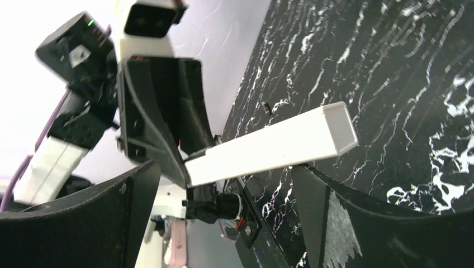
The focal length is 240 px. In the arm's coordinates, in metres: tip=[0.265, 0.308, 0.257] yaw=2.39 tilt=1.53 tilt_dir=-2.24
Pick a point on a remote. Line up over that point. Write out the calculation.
Remote: pixel (268, 148)
Spot straight below the gripper: (236, 167)
Offset right in the image ≈ 0.028 m
Offset up in the image ≈ 0.000 m
Image right, in the arm's axes = (cos(yaw), sin(yaw)) = (cos(2.39), sin(2.39)) = (-0.731, 0.683)
Image up, in the arm's axes = (-sin(yaw), cos(yaw)) = (-0.683, -0.731)
Move = offset right · image right + offset up · image up = 0.028 · (-0.731, 0.683) + 0.000 · (-0.683, -0.731) = (-0.020, 0.019) m
New position = tip + move = (0.265, 0.308) + (-0.020, 0.019) = (0.245, 0.327) m
Distance to move = √((-0.020)² + 0.019²) = 0.028 m
Already lined up (within 0.02 m)? 0.028 ≥ 0.02, so no
